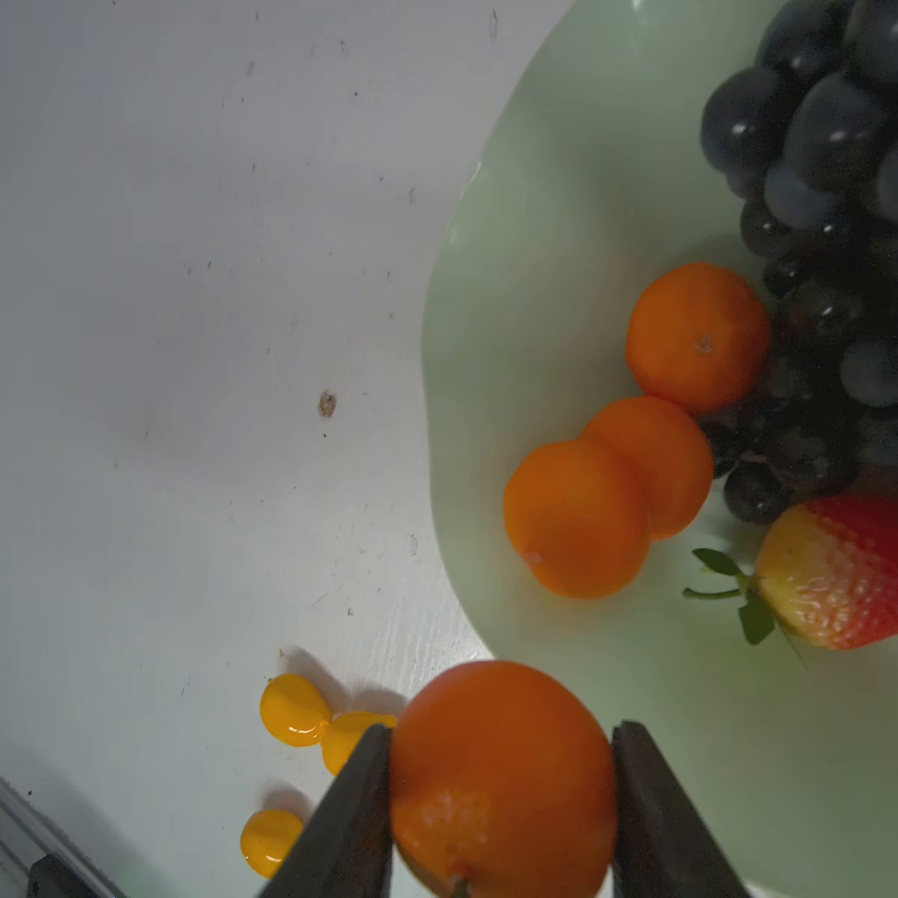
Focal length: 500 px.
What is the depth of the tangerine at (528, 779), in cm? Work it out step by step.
Physical span ≈ 3.6 cm
Edge pixels: (391, 779), (614, 779)
Span in the image = 614 - 391 = 223 px
Depth = focal length × physical span / span in the image = 500 × 3.6 / 223 = 8.1 cm
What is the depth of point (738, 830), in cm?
12.2
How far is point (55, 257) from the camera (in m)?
0.308
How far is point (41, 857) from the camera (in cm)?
35.0
